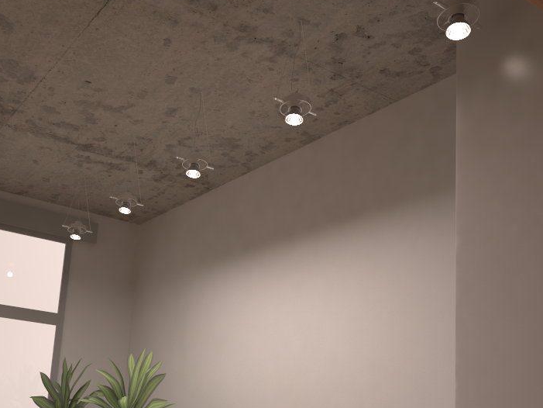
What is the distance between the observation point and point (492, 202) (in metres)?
2.22

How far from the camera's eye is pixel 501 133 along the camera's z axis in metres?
2.27

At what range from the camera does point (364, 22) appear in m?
3.12

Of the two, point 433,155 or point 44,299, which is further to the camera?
point 44,299

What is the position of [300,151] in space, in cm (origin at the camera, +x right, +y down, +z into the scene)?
(18, -32, 436)

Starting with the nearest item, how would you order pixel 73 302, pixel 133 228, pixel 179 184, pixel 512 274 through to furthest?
pixel 512 274 → pixel 179 184 → pixel 73 302 → pixel 133 228

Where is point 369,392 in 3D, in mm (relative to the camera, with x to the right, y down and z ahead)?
(492, 937, 3375)

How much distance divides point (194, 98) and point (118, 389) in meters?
1.72

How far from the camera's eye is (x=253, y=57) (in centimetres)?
341

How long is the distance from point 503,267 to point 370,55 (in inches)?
60.6

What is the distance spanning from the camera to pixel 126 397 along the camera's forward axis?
12.2 ft

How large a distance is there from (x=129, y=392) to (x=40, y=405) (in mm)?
1122

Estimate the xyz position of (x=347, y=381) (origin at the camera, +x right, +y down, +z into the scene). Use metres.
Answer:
(0.40, 0.92, 3.52)

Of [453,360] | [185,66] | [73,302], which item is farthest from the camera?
[73,302]

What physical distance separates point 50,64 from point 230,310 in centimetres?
194

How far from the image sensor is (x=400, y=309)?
3.36 meters

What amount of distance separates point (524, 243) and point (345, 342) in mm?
1675

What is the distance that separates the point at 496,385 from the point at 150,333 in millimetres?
3814

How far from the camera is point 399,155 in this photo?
3649 millimetres

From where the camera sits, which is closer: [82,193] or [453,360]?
[453,360]

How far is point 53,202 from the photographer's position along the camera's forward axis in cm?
560

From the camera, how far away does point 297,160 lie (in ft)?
14.3

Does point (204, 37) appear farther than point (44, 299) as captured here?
No
